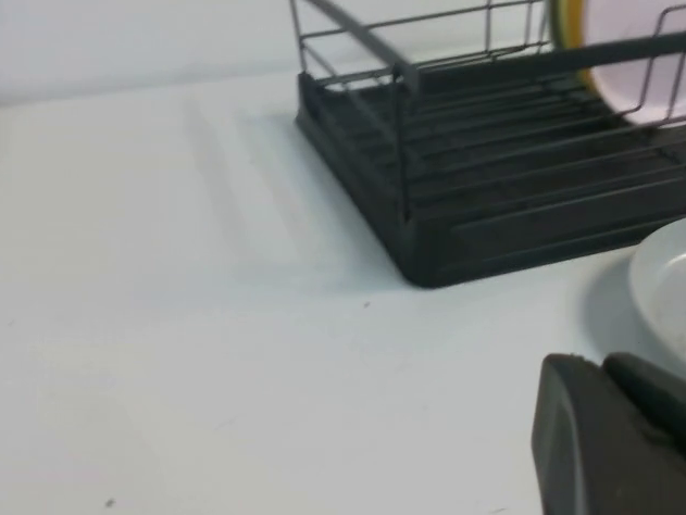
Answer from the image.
Looking at this photo, what's the depth of point x=622, y=391? Tell me briefly.
9.9cm.

Tell me the distance between point x=622, y=391 and point x=387, y=206. Tell me briefly.
Approximately 33.0cm.

Tell me how far it is between point x=634, y=50 and point x=464, y=237. Tell me briefly.
Roughly 13.4cm.

For this photo, is point x=507, y=348 or point x=664, y=398 closer to the camera? Tell me briefly.
Should be point x=664, y=398.

Compute the depth difference, point x=387, y=206 minus point x=634, y=50. Answer in a sentence.
The gap is 6.6cm.

How much distance separates the camera from point x=529, y=221? Tell me briefly.
About 40.0cm from the camera.

Estimate the distance from the camera to point x=464, y=237. Tell me briefly.
39.2cm from the camera.

Can you measure point x=664, y=398 to point x=507, y=348? Tell me briefly.
Around 25.7cm.

